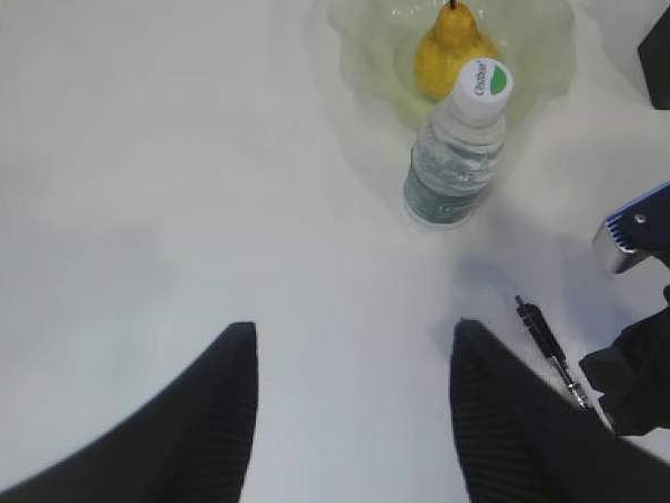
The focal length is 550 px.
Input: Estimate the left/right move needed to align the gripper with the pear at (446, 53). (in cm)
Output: 7.9 cm right.
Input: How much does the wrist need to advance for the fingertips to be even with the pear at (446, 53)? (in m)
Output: Approx. 0.380 m.
